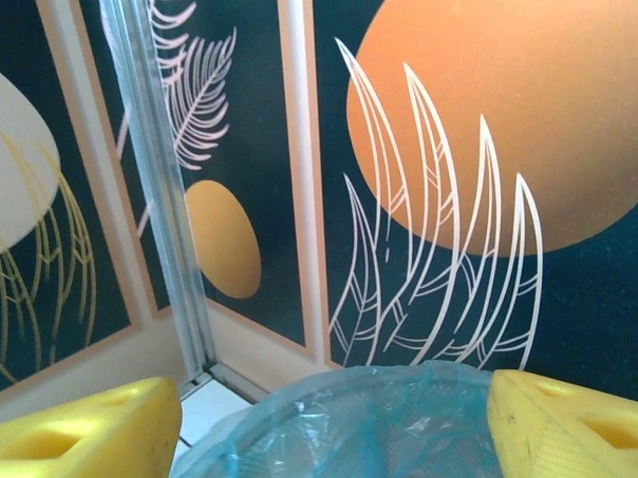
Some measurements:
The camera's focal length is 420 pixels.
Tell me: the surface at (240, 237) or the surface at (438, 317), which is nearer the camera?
The surface at (438, 317).
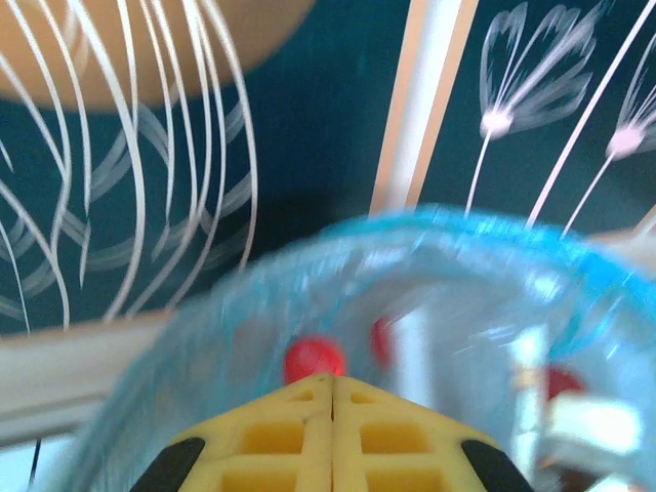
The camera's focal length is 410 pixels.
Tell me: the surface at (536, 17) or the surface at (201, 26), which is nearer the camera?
The surface at (201, 26).
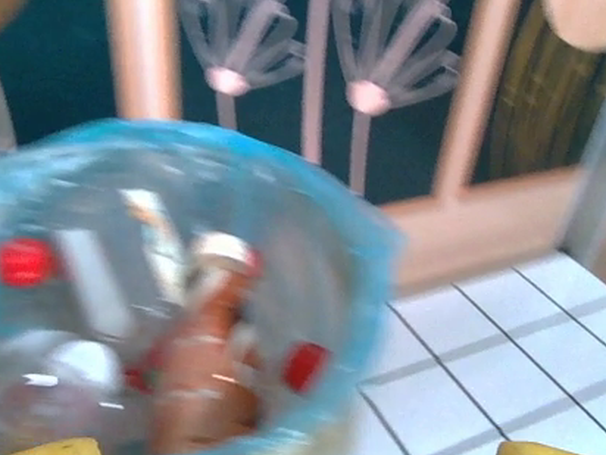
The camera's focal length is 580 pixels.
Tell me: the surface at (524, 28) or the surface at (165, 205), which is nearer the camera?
The surface at (165, 205).
